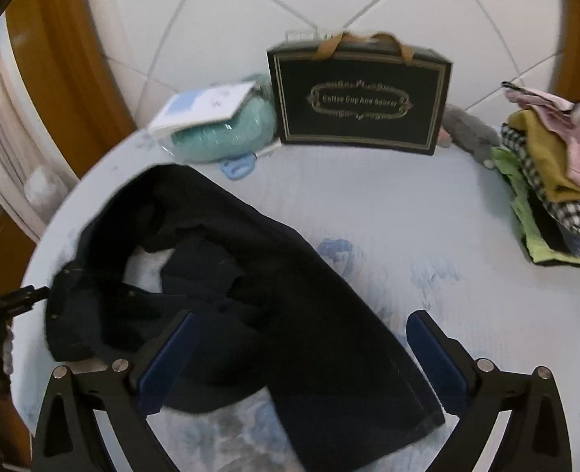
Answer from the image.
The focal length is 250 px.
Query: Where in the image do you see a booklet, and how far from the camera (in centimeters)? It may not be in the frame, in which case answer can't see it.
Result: (x=205, y=106), 37.7cm
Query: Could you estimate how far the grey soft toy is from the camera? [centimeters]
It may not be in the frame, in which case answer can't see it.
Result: 34.9
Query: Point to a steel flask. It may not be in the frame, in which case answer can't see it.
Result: can't see it
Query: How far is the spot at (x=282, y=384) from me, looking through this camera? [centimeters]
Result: 21.1
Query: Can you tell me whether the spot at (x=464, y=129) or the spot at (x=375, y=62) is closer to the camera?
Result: spot at (x=375, y=62)
